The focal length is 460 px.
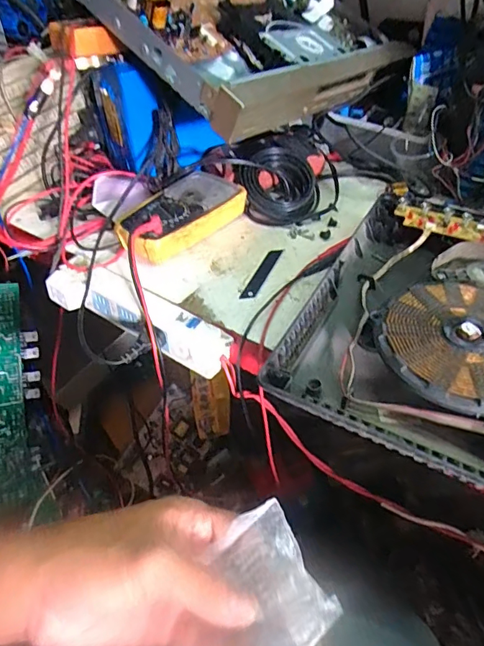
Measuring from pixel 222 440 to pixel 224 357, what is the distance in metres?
0.386

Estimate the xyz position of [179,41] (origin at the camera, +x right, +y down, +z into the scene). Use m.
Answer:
(-0.072, -0.328, 0.513)

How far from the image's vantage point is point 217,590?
0.271 meters

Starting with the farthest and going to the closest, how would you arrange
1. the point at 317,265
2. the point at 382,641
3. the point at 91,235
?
1. the point at 91,235
2. the point at 317,265
3. the point at 382,641

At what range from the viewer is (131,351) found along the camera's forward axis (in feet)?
1.502

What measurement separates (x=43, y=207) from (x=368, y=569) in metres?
0.700

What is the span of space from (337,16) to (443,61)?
0.204 m

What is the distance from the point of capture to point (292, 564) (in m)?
0.296

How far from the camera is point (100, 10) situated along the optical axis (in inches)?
22.13

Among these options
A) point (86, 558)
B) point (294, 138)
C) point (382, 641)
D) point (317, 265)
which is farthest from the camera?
point (294, 138)

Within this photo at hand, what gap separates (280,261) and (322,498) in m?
0.445

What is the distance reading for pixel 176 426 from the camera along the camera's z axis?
781 millimetres

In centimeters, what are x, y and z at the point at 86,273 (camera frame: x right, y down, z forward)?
(-17.8, -5.7, 52.2)

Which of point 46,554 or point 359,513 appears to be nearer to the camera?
point 46,554

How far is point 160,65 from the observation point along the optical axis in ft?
1.618

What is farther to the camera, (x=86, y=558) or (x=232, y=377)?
(x=232, y=377)

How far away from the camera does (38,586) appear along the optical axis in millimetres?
265

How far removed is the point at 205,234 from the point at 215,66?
0.655 feet

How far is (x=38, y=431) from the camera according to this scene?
2.593 ft

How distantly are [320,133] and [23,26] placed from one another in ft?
1.757

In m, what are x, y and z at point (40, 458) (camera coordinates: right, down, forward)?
(-0.318, 0.212, 0.743)

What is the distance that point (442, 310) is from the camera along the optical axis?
0.396 meters
